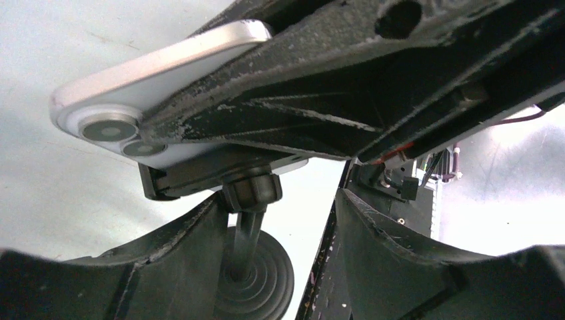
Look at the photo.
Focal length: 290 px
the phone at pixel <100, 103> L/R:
Left.
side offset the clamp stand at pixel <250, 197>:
Left 12 millimetres.
